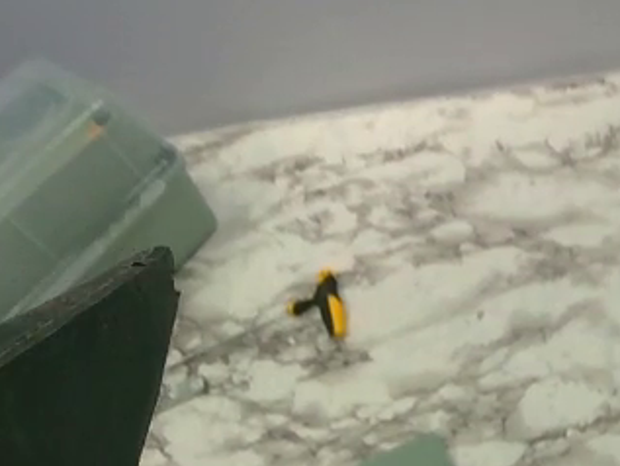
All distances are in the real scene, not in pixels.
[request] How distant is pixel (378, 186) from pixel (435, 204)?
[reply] approx 0.078 metres
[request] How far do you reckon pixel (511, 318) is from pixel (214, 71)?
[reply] About 0.488 metres, straight-line.
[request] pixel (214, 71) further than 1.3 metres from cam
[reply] No.
